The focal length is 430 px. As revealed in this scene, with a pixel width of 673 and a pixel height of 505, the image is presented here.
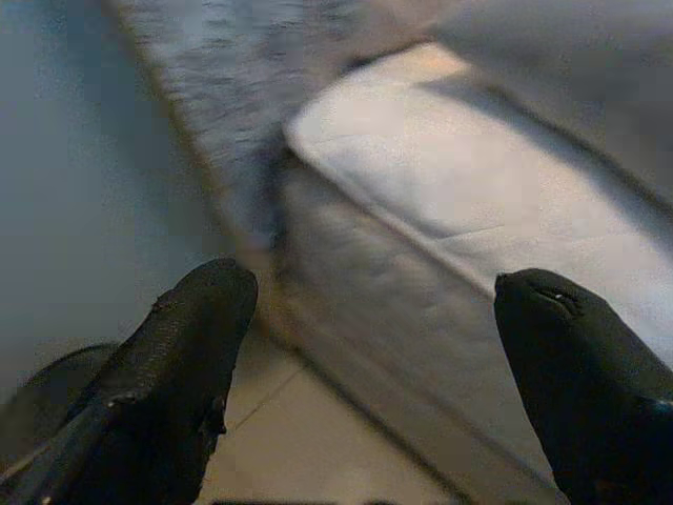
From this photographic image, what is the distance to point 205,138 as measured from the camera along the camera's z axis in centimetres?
44.5

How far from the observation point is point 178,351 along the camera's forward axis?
2.57 inches

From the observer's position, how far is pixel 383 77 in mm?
541

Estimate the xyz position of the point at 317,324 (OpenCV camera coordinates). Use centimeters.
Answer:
(-4.6, 13.4, 80.0)

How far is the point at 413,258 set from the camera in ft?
1.554

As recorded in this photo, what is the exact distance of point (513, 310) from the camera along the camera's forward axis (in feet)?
0.304

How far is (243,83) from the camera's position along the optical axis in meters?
0.447

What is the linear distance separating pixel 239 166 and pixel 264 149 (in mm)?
37

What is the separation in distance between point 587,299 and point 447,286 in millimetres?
386

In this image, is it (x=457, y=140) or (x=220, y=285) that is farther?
(x=457, y=140)

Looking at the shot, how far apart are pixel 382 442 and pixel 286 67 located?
26.35 inches

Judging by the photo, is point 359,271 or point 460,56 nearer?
point 460,56

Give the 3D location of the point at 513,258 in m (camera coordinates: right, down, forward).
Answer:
(0.156, 0.006, 0.394)

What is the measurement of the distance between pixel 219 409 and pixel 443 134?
1.421ft

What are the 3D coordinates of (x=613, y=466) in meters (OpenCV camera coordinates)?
(0.040, 0.032, 0.064)

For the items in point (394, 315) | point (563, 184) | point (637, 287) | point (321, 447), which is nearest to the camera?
point (637, 287)

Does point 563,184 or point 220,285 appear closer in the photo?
point 220,285

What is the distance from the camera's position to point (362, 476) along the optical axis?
2.600ft

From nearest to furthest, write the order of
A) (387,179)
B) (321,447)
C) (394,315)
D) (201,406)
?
(201,406)
(387,179)
(394,315)
(321,447)

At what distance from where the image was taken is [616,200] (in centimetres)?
37.4

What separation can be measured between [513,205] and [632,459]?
0.371 meters

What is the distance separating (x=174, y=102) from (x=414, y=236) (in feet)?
0.897

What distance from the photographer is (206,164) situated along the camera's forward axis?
1.531ft
